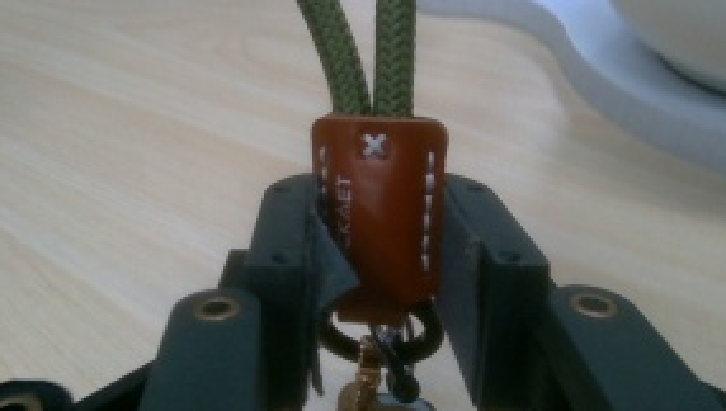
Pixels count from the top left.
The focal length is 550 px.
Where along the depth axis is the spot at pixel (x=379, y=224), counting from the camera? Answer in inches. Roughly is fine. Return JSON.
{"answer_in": 3}
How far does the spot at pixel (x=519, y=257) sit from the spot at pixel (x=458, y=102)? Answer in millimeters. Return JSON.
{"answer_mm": 163}
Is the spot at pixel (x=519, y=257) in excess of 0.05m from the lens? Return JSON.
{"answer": true}
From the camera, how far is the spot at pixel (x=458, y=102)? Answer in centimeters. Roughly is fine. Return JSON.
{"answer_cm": 23}
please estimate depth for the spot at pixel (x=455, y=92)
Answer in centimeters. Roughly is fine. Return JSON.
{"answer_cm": 23}
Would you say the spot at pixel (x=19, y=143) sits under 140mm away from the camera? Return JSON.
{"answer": false}
